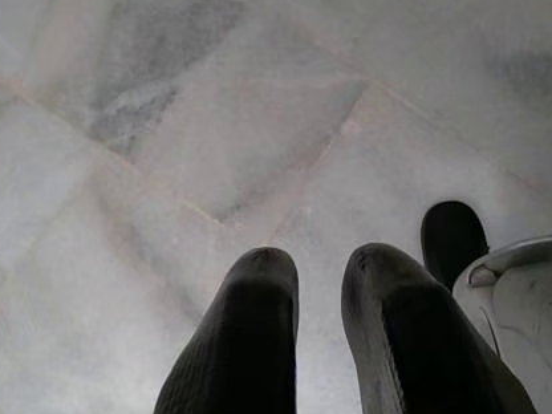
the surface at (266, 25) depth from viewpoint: 0.678 m
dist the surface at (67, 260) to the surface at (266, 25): 0.416 m
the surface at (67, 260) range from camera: 0.747 m
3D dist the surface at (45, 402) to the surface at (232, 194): 0.411 m
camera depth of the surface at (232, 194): 0.689 m
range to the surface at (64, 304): 0.749 m
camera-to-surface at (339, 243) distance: 0.658 m
